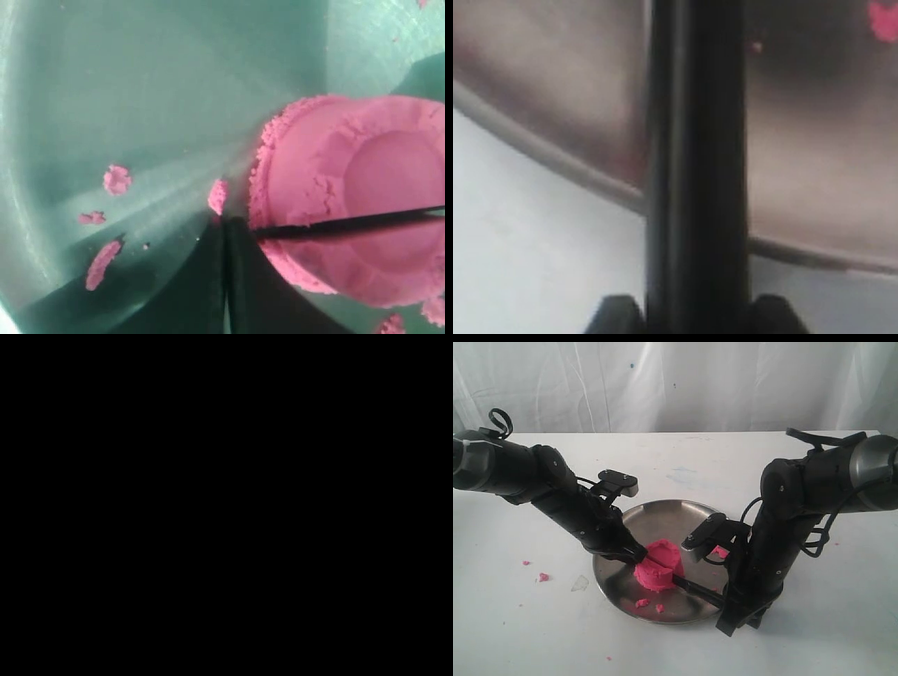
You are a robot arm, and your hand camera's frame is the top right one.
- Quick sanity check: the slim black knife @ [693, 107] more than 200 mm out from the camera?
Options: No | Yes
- No
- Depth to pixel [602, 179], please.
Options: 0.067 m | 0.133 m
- 0.133 m
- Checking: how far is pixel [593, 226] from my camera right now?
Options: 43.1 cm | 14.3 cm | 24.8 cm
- 14.3 cm
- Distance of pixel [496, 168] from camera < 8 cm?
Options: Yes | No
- No
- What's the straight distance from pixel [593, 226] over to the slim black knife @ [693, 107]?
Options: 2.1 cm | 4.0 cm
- 4.0 cm
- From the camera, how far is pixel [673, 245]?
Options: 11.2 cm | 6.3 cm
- 11.2 cm
